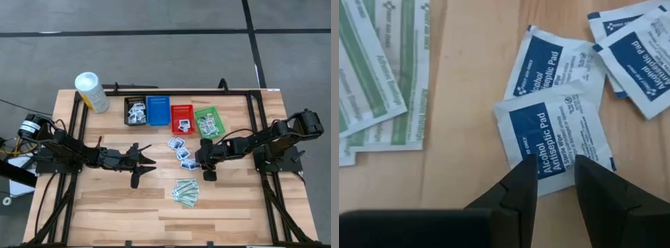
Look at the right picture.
Query: Compute the lateral displacement of the strips at (376, 82) from the center of the fingertips.
a) 10 centimetres right b) 10 centimetres left
Result: b
Query: vertical offset, wrist-cam image, gripper line to the strips at (376, 82)
a) 3 centimetres down b) 3 centimetres up
Result: b
Query: How far does the hand need to go straight ahead to be even with the strips at (376, 82)?
a) 2 centimetres b) 4 centimetres c) 1 centimetre
Result: a
